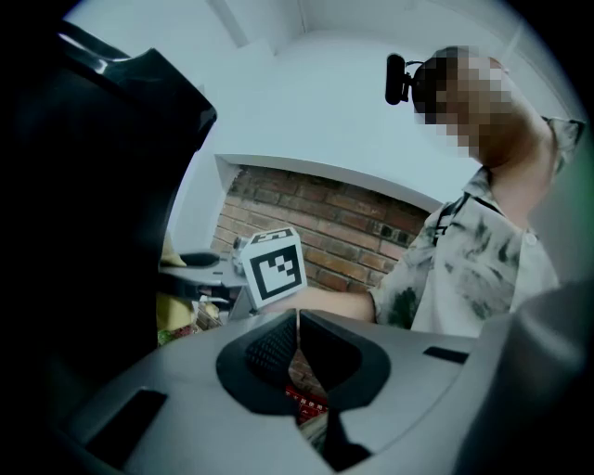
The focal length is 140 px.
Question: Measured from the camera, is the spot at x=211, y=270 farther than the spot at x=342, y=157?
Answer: No.

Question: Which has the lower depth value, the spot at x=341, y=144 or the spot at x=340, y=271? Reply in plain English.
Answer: The spot at x=341, y=144 and the spot at x=340, y=271 differ in depth, and the closer of them is the spot at x=341, y=144.

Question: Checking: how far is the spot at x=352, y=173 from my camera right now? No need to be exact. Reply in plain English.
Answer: From the viewpoint of this photo, the spot at x=352, y=173 is 38cm away.

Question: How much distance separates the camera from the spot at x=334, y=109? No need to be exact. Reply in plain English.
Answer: The camera sees the spot at x=334, y=109 at a depth of 38cm.

